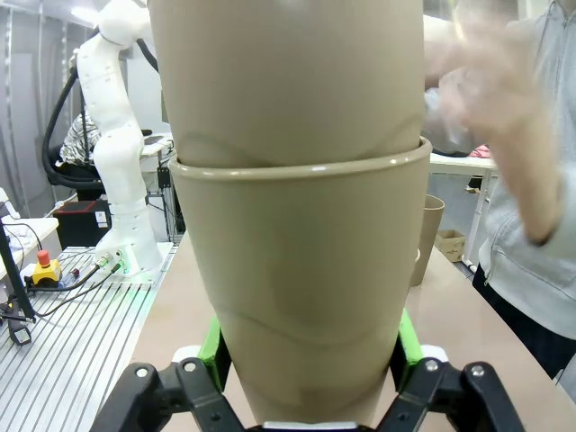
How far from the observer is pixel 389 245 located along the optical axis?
74 millimetres

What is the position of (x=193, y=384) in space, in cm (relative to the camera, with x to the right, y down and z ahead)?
(-2.8, 4.5, 8.5)

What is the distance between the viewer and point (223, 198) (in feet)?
0.220

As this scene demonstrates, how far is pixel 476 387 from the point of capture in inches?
2.93

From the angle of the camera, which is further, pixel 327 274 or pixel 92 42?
pixel 92 42

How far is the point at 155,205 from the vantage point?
100.80 inches

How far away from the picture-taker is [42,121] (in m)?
3.147

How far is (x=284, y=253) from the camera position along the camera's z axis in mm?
70

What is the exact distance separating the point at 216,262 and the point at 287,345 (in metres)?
0.030

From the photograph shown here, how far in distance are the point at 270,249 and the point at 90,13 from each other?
5.334m

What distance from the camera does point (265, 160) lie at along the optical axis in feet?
0.208

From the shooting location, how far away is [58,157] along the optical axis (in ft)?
8.426

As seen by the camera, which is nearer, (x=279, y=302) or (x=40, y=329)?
(x=279, y=302)

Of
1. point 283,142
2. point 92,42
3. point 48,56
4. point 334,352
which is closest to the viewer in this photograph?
point 283,142

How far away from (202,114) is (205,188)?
0.052 feet

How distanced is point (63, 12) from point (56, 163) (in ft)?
7.854

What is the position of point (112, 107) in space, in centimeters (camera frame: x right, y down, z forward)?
(-40.3, -28.0, 63.8)

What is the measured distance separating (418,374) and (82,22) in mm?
5453

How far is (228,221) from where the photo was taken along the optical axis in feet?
0.229

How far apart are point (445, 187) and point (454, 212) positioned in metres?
1.062

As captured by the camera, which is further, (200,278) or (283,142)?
(200,278)

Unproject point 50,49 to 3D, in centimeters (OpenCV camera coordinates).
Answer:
(-307.0, -233.0, 293.4)

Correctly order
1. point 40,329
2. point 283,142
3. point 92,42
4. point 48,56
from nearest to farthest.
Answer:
point 283,142 → point 92,42 → point 40,329 → point 48,56
